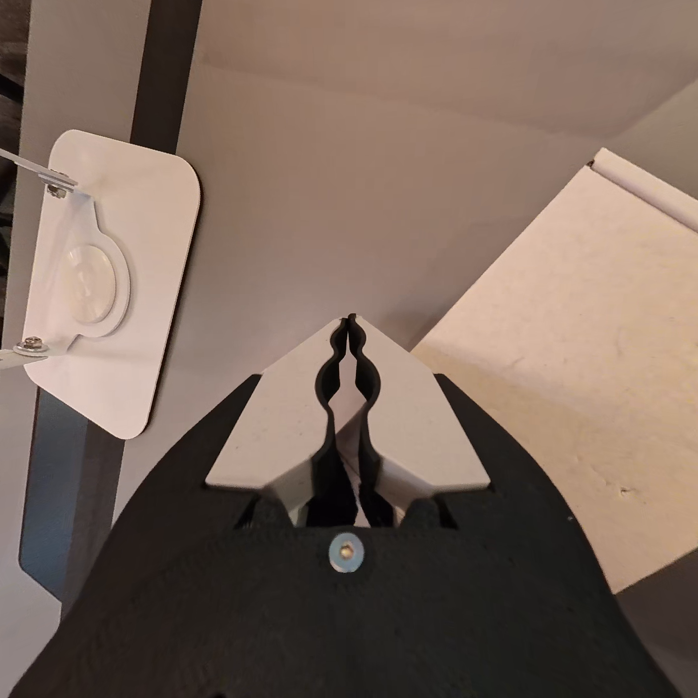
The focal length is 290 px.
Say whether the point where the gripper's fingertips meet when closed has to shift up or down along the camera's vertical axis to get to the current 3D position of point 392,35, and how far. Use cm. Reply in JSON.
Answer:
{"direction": "up", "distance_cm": 15.9}

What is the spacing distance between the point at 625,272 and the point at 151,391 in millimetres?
287

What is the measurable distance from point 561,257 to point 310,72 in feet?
0.609

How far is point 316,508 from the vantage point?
0.597ft

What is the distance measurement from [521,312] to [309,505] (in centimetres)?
16.8

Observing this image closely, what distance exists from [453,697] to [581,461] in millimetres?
91

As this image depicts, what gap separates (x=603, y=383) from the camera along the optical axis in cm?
9.6

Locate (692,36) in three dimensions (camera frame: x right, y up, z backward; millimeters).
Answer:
(147, 134, -126)

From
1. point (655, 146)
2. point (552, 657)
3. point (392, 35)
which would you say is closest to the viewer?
point (552, 657)

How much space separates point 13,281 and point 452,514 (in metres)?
0.422

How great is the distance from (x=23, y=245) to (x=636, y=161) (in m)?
0.458

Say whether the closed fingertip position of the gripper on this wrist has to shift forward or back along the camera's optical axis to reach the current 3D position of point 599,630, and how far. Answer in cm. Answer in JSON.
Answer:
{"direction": "back", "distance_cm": 10.8}

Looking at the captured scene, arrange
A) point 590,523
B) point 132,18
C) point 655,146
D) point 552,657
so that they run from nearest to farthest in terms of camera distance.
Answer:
point 552,657
point 590,523
point 655,146
point 132,18

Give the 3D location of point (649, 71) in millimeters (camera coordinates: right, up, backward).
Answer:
(134, 124, -131)

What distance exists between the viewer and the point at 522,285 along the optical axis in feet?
0.342

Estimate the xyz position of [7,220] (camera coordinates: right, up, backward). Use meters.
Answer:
(-1.475, 0.557, -1.265)

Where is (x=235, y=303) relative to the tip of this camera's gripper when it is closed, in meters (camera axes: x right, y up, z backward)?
(-0.081, 0.017, -0.056)

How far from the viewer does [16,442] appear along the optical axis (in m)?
0.299

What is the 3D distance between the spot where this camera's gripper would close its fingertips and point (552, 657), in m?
0.129

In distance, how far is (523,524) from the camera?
0.057 m

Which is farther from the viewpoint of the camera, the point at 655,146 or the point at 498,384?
the point at 655,146

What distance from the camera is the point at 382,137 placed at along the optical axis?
169mm

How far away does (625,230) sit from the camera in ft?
0.305

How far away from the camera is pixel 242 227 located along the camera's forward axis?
0.201 meters

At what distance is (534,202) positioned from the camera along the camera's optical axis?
148mm

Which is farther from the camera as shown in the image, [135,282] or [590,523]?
[135,282]

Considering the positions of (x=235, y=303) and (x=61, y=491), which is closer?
(x=235, y=303)
